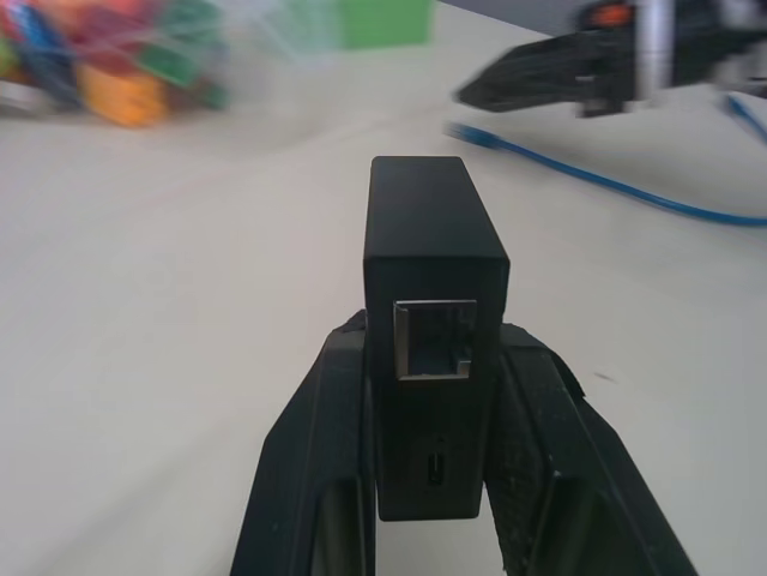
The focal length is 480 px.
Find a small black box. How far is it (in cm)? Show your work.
Position in the image: (435, 255)
Opposite edges: (367, 339), (497, 339)
Size in pixels = 497 - 367 = 130 px
Real size ≈ 1.9 cm
Depth = focal length * real size / size in pixels = 480 * 1.9 / 130 = 7.0 cm
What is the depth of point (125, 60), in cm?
30.0
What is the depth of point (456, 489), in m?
0.08
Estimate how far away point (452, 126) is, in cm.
35.3
